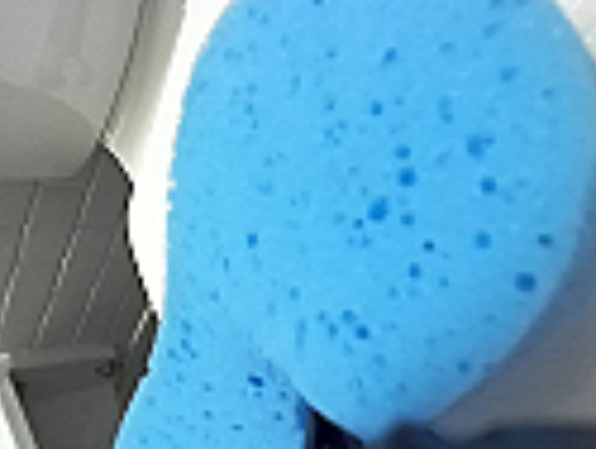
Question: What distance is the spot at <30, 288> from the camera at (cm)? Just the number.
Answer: 71.1

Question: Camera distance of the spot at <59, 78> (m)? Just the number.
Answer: 0.367

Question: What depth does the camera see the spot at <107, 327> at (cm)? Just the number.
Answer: 90.3

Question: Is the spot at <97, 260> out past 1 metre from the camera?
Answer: no

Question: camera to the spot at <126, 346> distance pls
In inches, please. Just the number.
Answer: 38.8

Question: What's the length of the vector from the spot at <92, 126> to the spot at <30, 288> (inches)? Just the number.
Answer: 17.8

